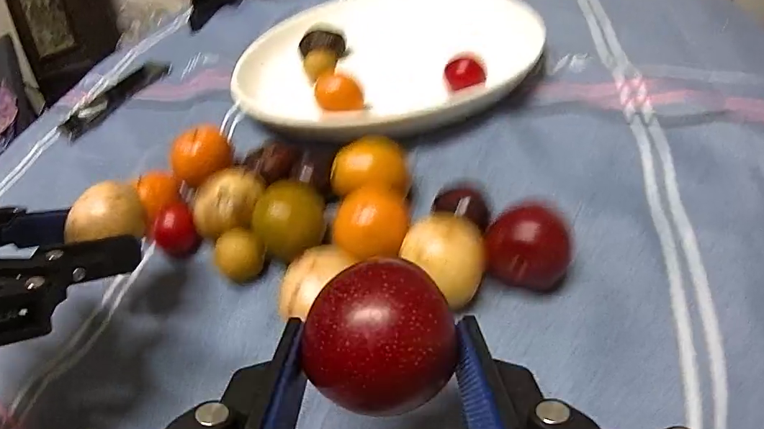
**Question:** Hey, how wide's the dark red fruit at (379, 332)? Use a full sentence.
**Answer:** The dark red fruit at (379, 332) has a width of 0.036 m.

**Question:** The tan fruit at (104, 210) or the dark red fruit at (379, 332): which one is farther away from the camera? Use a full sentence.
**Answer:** Of the tan fruit at (104, 210) and the dark red fruit at (379, 332), the one sitting further away is the tan fruit.

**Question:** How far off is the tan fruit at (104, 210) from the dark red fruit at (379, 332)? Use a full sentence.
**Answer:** The real-world distance between the dark red fruit at (379, 332) and the tan fruit at (104, 210) is approximately 0.156 m.

